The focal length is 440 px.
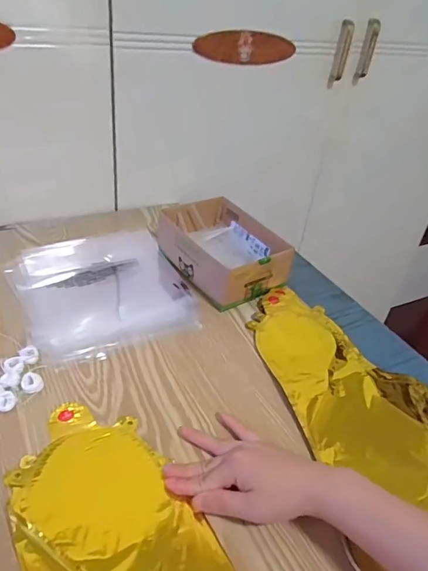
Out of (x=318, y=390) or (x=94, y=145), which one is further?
(x=94, y=145)

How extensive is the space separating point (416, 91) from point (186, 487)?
1.24m

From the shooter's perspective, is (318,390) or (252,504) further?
(318,390)

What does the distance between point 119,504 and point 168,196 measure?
0.60m

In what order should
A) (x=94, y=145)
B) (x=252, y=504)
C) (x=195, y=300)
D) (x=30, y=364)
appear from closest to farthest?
(x=252, y=504) → (x=30, y=364) → (x=195, y=300) → (x=94, y=145)

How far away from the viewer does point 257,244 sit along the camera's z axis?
0.69m

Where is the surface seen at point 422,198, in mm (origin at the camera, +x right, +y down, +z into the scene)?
(636, -266, 1349)

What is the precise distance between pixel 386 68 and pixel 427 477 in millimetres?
1140

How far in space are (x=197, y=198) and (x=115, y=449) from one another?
23.26 inches

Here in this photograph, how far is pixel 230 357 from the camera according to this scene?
21.34 inches

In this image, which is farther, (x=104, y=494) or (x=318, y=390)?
(x=318, y=390)

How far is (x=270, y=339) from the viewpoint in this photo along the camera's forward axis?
1.862 ft

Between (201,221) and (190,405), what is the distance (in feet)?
1.09

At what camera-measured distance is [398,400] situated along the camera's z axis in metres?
0.51

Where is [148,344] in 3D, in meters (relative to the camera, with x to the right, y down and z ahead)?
(-0.081, 0.073, 0.544)

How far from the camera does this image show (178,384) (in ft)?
1.64

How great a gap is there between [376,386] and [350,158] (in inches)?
40.25

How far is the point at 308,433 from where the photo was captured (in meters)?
0.46

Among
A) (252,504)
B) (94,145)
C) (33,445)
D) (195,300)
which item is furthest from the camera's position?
(94,145)

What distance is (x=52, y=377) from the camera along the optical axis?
0.49 m

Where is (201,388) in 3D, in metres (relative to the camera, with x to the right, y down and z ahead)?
(-0.014, 0.117, 0.498)

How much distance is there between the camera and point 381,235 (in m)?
1.44

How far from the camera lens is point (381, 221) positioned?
1415 millimetres
